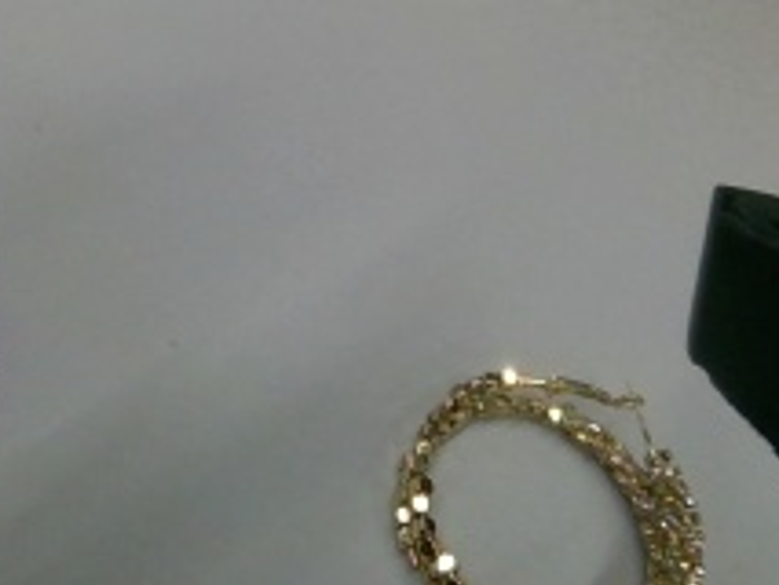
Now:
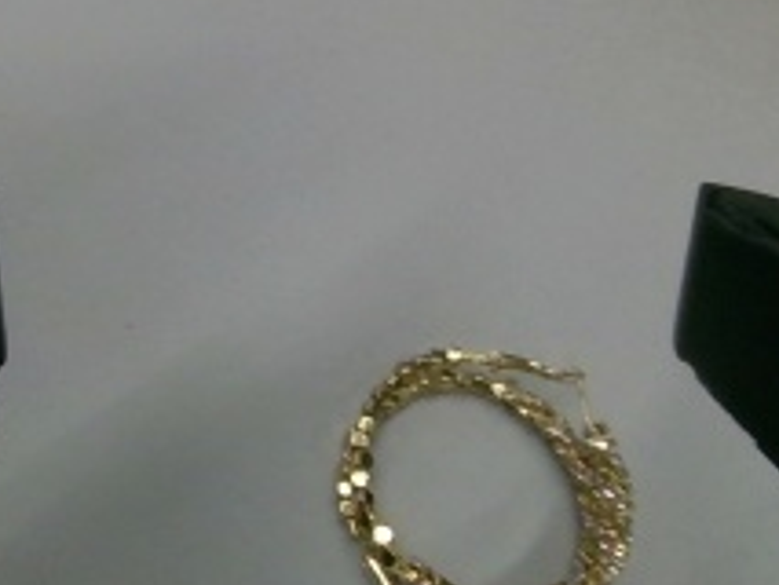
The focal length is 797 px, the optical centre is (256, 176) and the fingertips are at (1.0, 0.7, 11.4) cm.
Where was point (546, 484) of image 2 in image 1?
[608, 514]
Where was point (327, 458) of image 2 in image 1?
[380, 481]
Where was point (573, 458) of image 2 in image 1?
[636, 487]
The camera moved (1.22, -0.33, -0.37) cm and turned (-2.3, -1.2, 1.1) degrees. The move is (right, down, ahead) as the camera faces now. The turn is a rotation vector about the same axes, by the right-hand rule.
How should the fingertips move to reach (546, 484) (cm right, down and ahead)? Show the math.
Match in image 1: (608, 514)
Lens distortion: small
Without the rotation = (608, 514) rotated by (2.3, 1.2, -1.1) degrees = (628, 473)
Parallax in x = 628 − 546 = 82 px
Pixels from centre = 628 − 256 = 372 px
Depth = (focal length × move right − pixels from centre × move ahead) ÷ parallax = (797 × 1.22 − 372 × (-0.37)) ÷ 82 = (972.34 − (-137.64)) ÷ 82 = 1109.98 ÷ 82 = 13.5 cm
Right of the camera = (x − centre x) × depth ÷ focal length = (546 − 256) × 13.5 ÷ 797 = 4.9 cm
Down from the camera = (y − centre y) × depth ÷ focal length = (484 − 176) × 13.5 ÷ 797 = 5.2 cm
From the fingertips = (right, down, depth) − fingertips = (4.9, 5.2, 13.5) − (1.0, 0.7, 11.4) = (3.9, 4.5, 2.1) cm
Between the fingers? no
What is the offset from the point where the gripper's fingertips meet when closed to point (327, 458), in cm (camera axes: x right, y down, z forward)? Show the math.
Match in image 1: (380, 481)
Lens distortion: small
Without the rotation = (380, 481) rotated by (2.3, 1.2, -1.1) degrees = (401, 443)
Parallax in x = 401 − 327 = 74 px
Pixels from centre = 401 − 256 = 145 px
Depth = (focal length × move right − pixels from centre × move ahead) ÷ parallax = (797 × 1.22 − 145 × (-0.37)) ÷ 74 = (972.34 − (-53.65)) ÷ 74 = 1025.99 ÷ 74 = 13.9 cm
Right of the camera = (x − centre x) × depth ÷ focal length = (327 − 256) × 13.9 ÷ 797 = 1.2 cm
Down from the camera = (y − centre y) × depth ÷ focal length = (458 − 176) × 13.9 ÷ 797 = 4.9 cm
From the fingertips = (right, down, depth) − fingertips = (1.2, 4.9, 13.9) − (1.0, 0.7, 11.4) = (0.2, 4.2, 2.5) cm
Between the fingers? no
